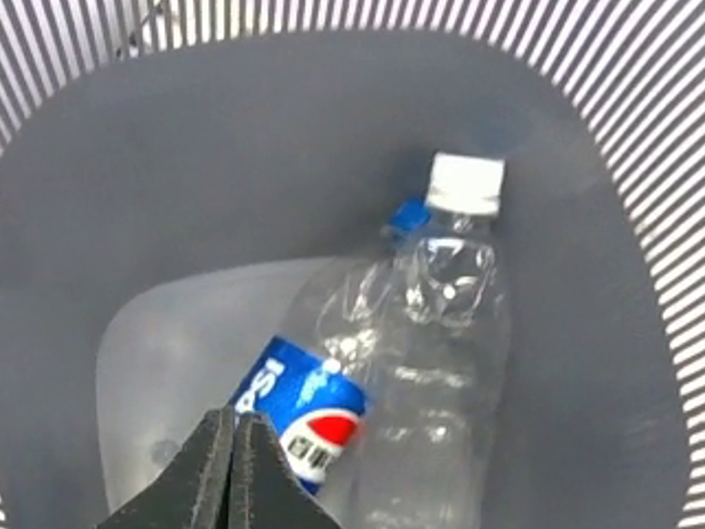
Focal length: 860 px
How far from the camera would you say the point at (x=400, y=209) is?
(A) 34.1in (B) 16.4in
B
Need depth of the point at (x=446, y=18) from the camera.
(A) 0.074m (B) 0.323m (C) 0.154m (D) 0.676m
B
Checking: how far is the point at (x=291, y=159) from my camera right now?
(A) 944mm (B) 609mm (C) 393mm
C
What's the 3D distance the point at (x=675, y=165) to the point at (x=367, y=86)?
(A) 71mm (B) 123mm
B
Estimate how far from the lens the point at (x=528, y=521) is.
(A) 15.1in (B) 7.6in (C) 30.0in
A
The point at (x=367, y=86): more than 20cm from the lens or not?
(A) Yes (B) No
A
